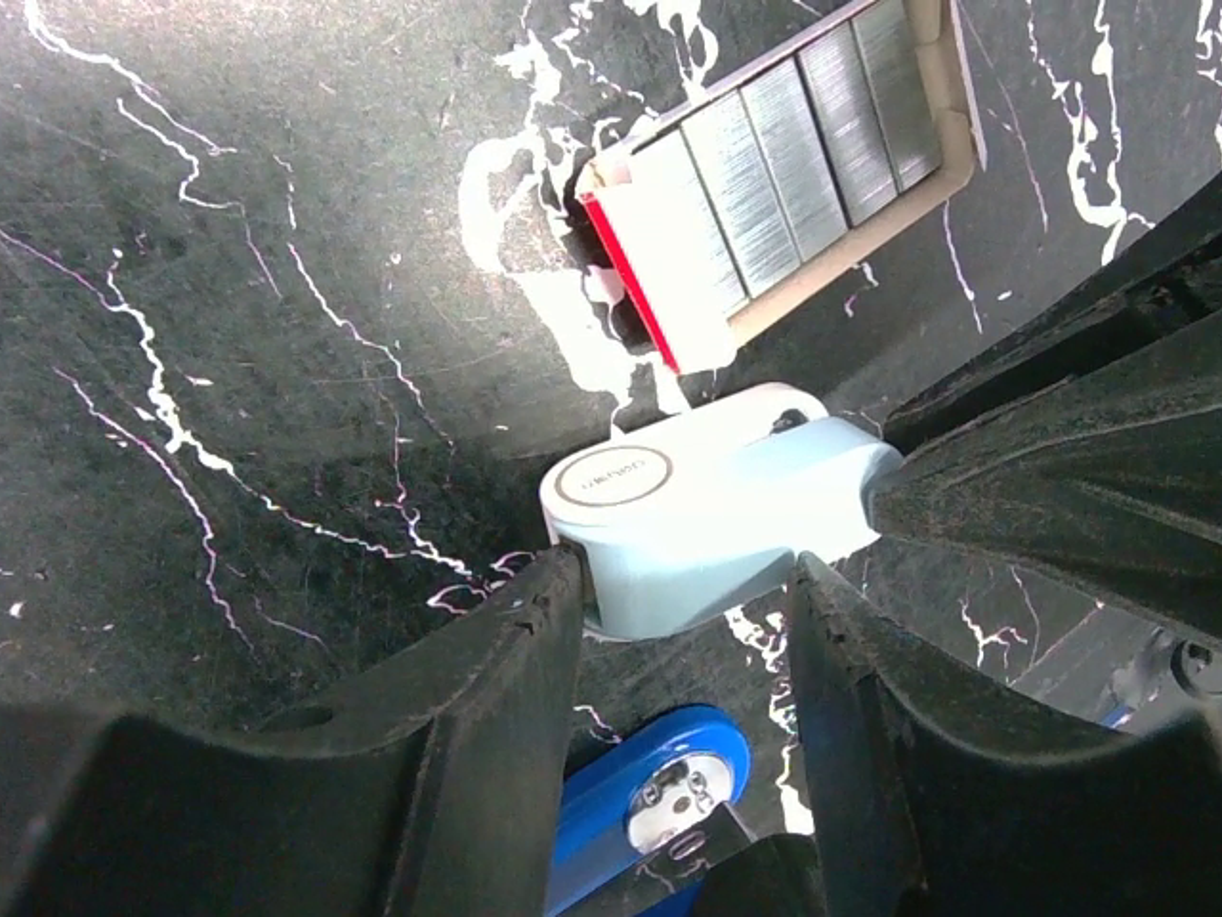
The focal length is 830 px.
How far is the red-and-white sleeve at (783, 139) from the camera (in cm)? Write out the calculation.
True size ≈ 4.1 cm
Edges: (743, 68), (854, 264)
Size in pixels = √((854 − 743)² + (264 − 68)²) = 225 px
Distance from the camera = focal length × true size / size in pixels = 830 × 4.1 / 225 = 15.1 cm
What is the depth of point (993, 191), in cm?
18.7
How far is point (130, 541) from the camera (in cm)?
12.1
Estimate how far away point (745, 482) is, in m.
0.14
